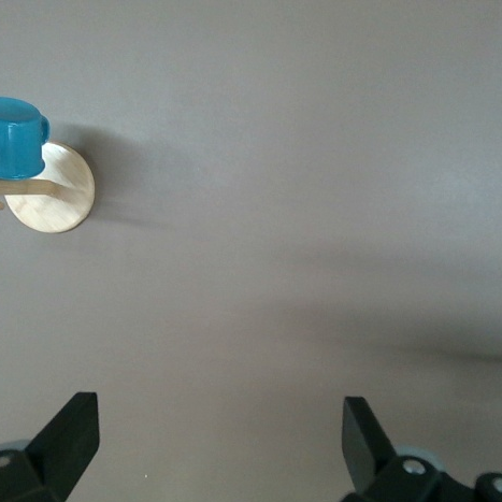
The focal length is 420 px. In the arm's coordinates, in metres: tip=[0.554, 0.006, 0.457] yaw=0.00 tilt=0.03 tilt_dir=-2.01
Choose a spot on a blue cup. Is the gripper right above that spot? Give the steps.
Blue cup: at (13, 131)
Going straight down, the gripper lands at: (244, 268)
Error right in the picture ≈ -0.242 m
Error up in the picture ≈ 0.175 m
Picture right, in the arm's axes = (cos(yaw), sin(yaw)) = (cos(0.00), sin(0.00)) = (1.000, 0.000)
Picture up, in the arm's axes = (-sin(yaw), cos(yaw)) = (0.000, 1.000)
Move = error right · picture right + error up · picture up = -0.242 · (1.000, 0.000) + 0.175 · (0.000, 1.000) = (-0.242, 0.175) m
Goal = tip + move = (0.554, 0.006) + (-0.242, 0.175) = (0.312, 0.181) m
Length of the move = √((-0.242)² + 0.175²) = 0.299 m
Lined up (within 0.02 m)? 0.299 ≥ 0.02, so no
